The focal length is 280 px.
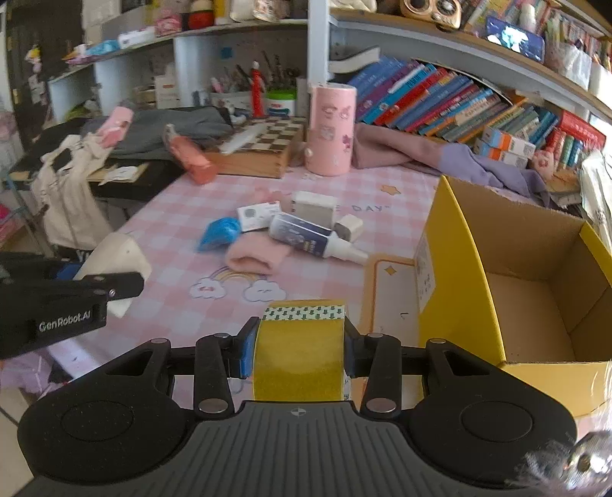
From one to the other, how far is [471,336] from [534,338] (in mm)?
204

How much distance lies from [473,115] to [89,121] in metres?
1.107

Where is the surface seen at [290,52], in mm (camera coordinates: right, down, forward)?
(-18, -640, 741)

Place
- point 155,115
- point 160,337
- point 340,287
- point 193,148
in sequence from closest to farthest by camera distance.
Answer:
point 160,337
point 340,287
point 193,148
point 155,115

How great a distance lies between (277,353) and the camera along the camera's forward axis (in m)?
0.100

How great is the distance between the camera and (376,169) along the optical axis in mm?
543

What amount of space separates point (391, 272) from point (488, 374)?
26.8 centimetres

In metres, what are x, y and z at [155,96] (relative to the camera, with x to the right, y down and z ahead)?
(-0.504, -0.569, 0.825)

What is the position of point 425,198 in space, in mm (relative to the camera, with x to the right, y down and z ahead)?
(228, -100, 464)

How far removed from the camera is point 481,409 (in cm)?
4.8

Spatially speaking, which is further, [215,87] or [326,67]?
[215,87]

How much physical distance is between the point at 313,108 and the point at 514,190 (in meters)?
0.510

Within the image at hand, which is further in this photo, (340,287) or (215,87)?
(215,87)

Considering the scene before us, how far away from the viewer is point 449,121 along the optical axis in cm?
59.0

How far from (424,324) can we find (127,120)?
804mm

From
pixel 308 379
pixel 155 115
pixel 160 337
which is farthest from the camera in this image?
pixel 155 115

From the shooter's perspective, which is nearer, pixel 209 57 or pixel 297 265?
pixel 297 265

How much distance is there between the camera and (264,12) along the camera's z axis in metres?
0.460

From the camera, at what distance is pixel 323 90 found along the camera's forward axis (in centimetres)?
41.0

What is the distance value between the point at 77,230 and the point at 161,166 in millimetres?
319

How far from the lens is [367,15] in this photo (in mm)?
433

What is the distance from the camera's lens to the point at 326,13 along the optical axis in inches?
17.29

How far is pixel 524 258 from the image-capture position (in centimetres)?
28.9
